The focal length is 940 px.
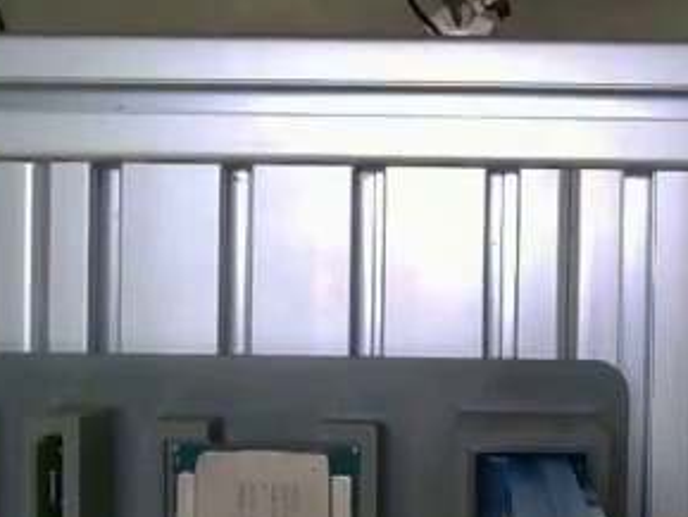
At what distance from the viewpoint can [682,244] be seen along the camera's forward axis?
263mm

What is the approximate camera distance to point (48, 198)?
29.7 centimetres

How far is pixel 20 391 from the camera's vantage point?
0.938 feet

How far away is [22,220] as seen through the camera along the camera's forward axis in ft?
0.977

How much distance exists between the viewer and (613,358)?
265 millimetres

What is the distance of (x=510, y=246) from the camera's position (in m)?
0.272

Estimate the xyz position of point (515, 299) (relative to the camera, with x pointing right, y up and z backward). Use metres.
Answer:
(0.050, -0.012, -0.271)

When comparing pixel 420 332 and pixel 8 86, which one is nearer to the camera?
pixel 420 332

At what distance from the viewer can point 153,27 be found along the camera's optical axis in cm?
120.0

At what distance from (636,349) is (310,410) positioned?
96mm

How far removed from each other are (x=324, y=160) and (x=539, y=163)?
0.063 m

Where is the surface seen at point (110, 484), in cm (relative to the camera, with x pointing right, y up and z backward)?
(-6.5, -6.4, -27.6)

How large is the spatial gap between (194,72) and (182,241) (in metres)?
0.050

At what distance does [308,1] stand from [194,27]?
142 millimetres

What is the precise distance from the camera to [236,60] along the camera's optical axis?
0.287 metres

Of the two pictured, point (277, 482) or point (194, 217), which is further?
point (194, 217)

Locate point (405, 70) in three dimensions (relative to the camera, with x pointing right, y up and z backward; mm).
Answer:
(19, 55, -278)

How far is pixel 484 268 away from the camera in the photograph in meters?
0.273

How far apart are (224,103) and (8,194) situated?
0.070m

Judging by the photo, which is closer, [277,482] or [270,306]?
[277,482]

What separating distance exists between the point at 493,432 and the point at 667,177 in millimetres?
92
